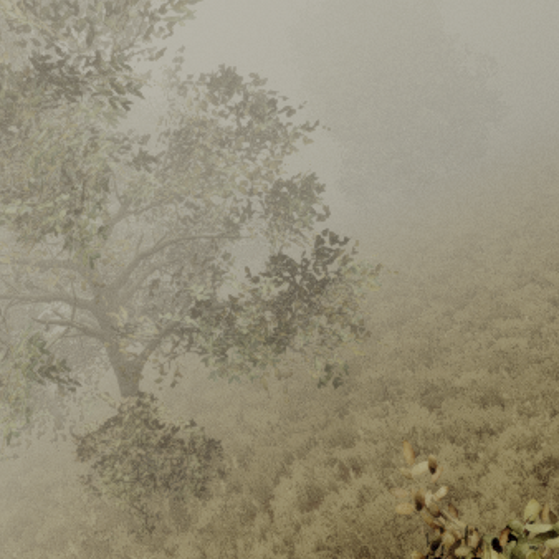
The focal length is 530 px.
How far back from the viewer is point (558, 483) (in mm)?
7501

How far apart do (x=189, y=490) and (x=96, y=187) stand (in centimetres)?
614

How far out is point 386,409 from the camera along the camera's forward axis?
12.0 meters

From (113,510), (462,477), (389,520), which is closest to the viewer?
(389,520)

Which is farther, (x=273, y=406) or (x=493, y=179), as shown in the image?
(x=493, y=179)

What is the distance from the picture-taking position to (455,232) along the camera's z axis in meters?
22.9

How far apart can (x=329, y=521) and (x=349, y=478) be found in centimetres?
150

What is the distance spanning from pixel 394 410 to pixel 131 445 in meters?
5.30

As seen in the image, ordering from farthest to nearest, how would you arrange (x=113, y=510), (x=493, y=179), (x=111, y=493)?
(x=493, y=179) → (x=113, y=510) → (x=111, y=493)

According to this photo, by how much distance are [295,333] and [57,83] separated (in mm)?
7292

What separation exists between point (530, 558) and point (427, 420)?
22.5ft

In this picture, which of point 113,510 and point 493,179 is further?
point 493,179

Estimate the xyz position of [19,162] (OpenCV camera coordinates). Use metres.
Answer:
(-4.36, -1.93, 8.07)

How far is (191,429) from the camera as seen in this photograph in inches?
437

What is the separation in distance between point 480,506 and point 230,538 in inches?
150

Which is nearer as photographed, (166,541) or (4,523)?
(166,541)

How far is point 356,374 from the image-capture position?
1306cm

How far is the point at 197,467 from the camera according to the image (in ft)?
34.4

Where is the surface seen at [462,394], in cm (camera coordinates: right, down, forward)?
(344, 212, 1171)
